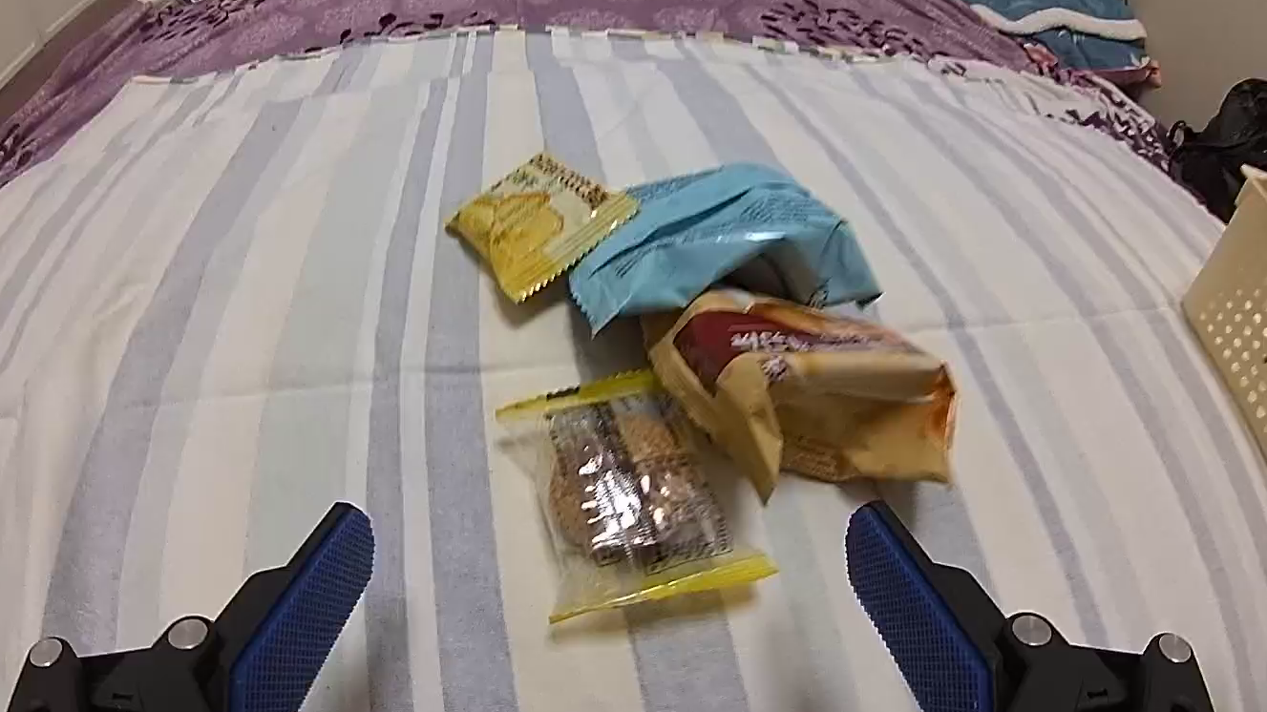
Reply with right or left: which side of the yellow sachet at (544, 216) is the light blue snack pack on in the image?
Right

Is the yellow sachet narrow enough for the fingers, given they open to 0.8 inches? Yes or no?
No

